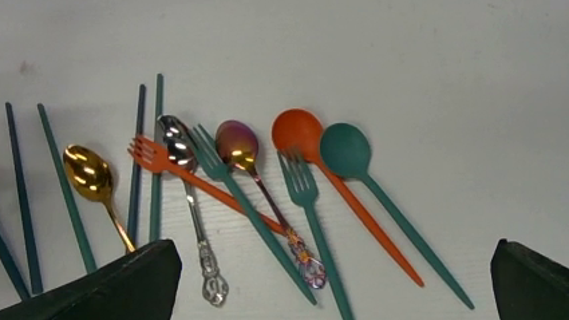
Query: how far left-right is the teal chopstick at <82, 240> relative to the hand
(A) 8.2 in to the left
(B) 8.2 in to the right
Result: A
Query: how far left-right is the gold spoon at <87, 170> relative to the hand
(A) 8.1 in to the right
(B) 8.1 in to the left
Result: B
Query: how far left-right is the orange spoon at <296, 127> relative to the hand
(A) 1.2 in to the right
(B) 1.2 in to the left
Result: B
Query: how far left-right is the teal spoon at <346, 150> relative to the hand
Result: 0.4 in to the right
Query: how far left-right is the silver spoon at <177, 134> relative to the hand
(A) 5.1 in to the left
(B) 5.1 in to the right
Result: A
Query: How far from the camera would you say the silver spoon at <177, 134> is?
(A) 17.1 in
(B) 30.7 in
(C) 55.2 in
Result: A
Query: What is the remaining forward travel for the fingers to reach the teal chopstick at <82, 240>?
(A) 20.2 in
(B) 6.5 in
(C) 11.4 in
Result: B
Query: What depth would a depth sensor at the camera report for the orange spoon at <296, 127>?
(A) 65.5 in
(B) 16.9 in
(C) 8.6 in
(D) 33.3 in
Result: B
